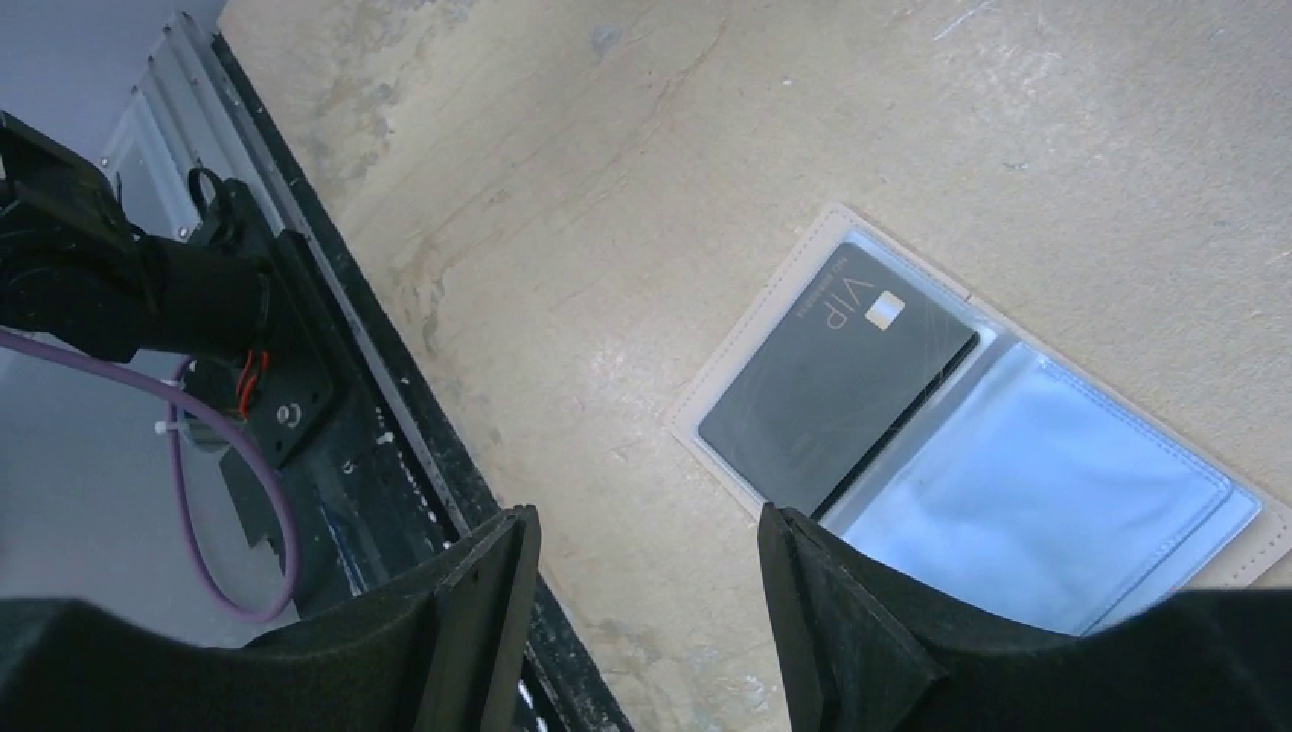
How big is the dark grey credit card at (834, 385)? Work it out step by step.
Actual span ≈ 8.6 cm
Endpoints: (754, 489), (913, 286)
Span in the image = √((913 - 754)² + (489 - 286)²) = 258 px
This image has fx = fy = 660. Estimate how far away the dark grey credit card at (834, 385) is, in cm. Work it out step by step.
Distance = focal length × actual span / span in the image = 660 × 8.6 / 258 = 22.0 cm
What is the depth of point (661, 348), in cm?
26.9
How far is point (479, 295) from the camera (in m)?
0.32
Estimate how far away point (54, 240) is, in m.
0.28
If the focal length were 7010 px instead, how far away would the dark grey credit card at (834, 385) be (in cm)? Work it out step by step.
Distance = focal length × actual span / span in the image = 7010 × 8.6 / 258 = 233.7 cm
